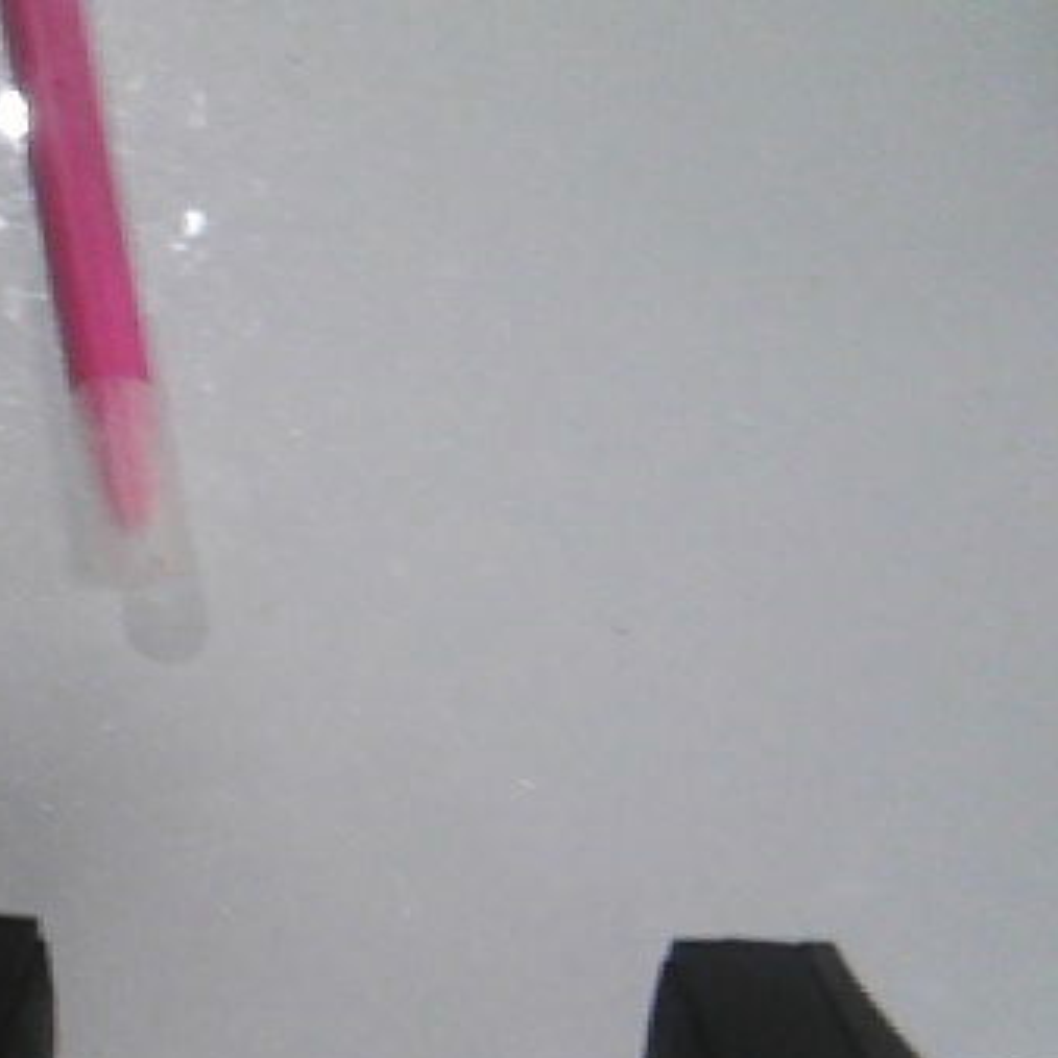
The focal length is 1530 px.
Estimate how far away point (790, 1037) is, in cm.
10.0
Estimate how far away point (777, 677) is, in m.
0.281
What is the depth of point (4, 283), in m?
0.290
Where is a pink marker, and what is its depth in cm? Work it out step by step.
Pixel: (142, 533)
Edges: (62, 334), (142, 318)
Size in pixels = √((142 - 62)² + (334 - 318)²) = 82 px
Physical size ≈ 1.5 cm
Distance from the camera = focal length · physical size / size in pixels = 1530 · 1.5 / 82 = 28.0 cm
